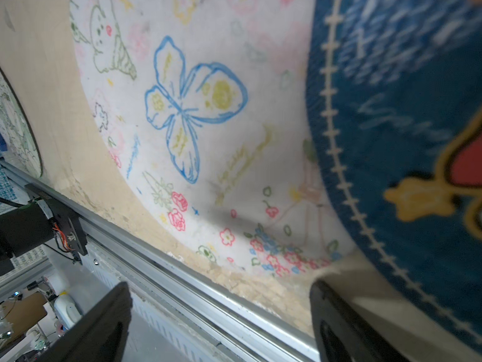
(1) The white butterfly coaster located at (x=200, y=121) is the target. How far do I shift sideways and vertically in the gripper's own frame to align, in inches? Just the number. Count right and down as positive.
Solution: (-0.4, -2.6)
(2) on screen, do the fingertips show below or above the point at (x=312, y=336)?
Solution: above
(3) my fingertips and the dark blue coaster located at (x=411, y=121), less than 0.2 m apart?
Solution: yes
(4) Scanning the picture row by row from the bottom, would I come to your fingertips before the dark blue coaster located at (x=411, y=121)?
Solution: yes
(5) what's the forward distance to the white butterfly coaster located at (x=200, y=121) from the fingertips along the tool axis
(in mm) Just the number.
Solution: 37
